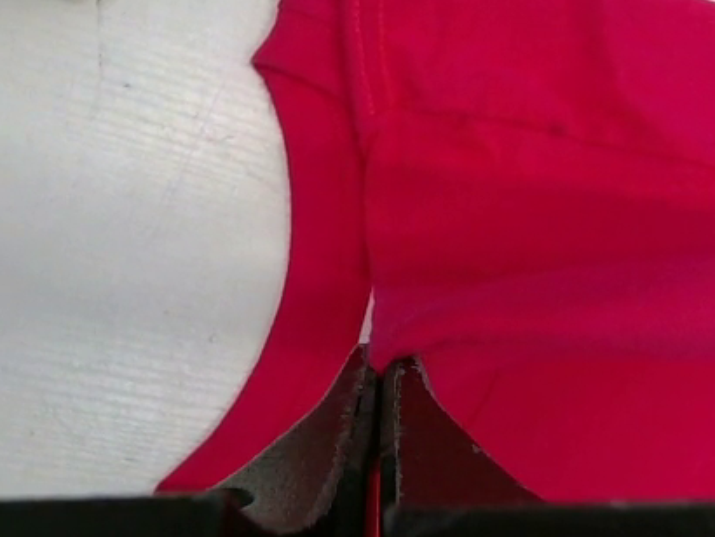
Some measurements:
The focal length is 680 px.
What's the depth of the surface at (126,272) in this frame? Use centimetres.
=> 22.8 centimetres.
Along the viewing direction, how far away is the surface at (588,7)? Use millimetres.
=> 224 millimetres.
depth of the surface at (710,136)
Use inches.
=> 9.0 inches.
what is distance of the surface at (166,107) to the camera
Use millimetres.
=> 225 millimetres.
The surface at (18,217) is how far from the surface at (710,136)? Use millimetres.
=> 235 millimetres.
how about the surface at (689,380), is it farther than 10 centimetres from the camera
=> Yes.
